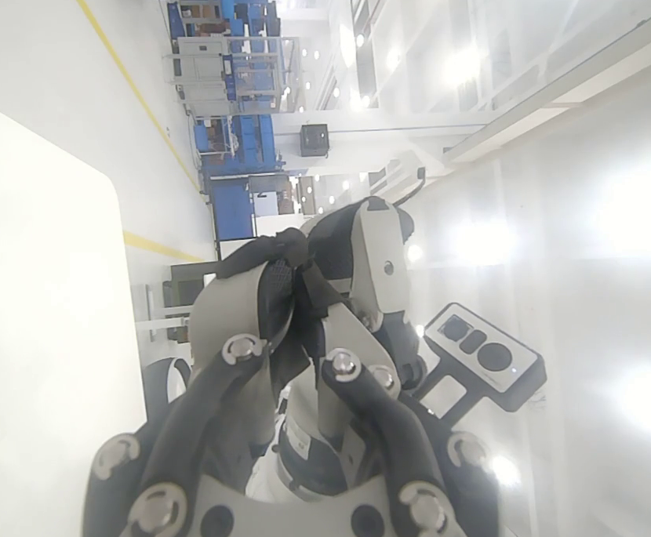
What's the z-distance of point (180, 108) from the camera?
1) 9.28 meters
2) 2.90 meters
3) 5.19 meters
3) 5.19 meters

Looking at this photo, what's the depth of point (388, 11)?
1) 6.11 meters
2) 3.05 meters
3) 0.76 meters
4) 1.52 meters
1) 6.11 meters

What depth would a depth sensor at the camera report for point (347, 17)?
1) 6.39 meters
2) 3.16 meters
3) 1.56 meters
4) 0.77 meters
1) 6.39 meters

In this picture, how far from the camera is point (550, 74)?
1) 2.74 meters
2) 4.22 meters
2) 4.22 meters

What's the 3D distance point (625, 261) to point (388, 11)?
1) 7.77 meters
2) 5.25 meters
2) 5.25 meters

